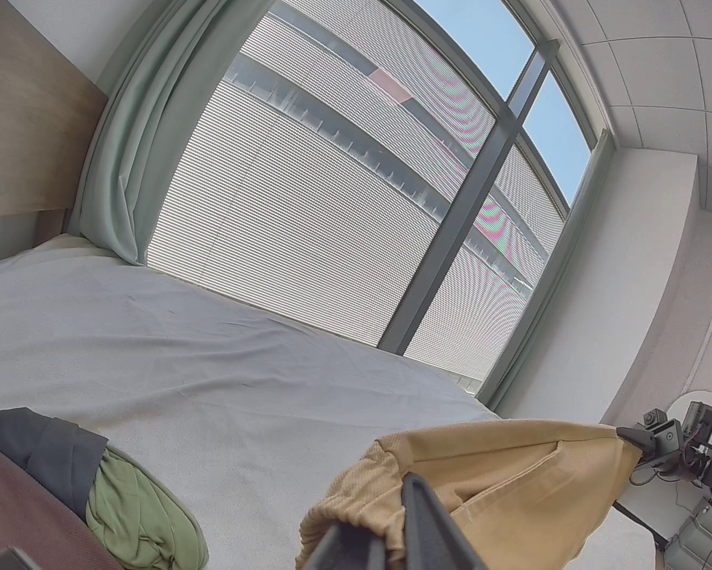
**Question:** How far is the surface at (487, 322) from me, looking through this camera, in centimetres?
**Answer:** around 180.6 centimetres

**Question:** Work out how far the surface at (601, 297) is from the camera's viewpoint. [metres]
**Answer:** around 1.602 metres

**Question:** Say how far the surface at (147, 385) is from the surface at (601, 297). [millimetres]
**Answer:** around 2478 millimetres

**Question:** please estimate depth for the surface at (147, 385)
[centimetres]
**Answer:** around 37.3 centimetres

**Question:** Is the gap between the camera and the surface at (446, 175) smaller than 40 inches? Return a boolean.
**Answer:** false

